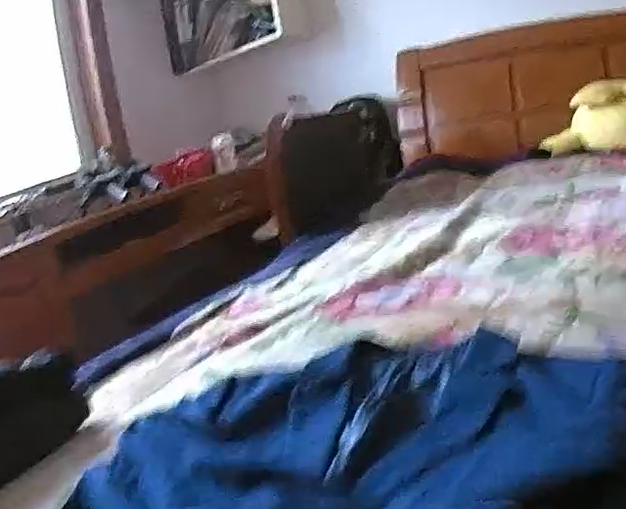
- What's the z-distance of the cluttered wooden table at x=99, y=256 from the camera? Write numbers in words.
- One hundred sixty centimetres
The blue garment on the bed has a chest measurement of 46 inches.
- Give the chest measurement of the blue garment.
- 46 inches
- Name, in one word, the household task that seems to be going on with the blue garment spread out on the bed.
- Folding
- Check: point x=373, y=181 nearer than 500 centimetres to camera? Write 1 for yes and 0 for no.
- 1
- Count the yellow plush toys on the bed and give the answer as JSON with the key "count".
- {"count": 1}
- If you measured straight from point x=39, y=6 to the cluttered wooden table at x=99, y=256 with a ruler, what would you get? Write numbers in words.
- One hundred eleven centimetres
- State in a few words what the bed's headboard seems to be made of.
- Brown polished wood
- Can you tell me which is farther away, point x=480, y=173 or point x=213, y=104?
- Point x=213, y=104
